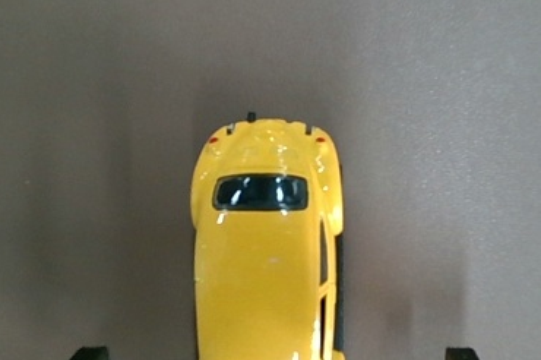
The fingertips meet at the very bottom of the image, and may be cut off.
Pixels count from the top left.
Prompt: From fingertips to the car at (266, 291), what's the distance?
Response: The car at (266, 291) is 2.6 cm away.

